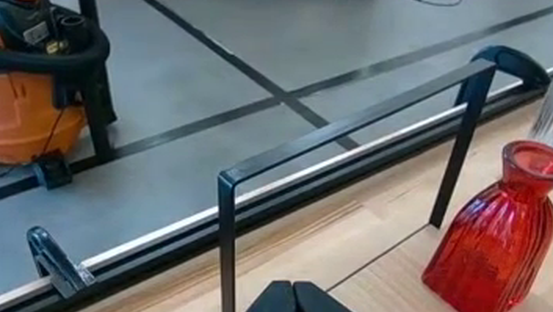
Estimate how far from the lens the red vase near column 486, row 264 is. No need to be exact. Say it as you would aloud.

thirty-one centimetres

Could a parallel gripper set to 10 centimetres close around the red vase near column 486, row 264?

yes

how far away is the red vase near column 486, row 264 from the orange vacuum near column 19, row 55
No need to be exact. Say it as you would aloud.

one hundred fifty-seven centimetres

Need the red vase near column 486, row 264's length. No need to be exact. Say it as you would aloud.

twelve centimetres

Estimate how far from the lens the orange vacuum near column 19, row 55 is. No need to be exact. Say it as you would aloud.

one hundred fifty-three centimetres

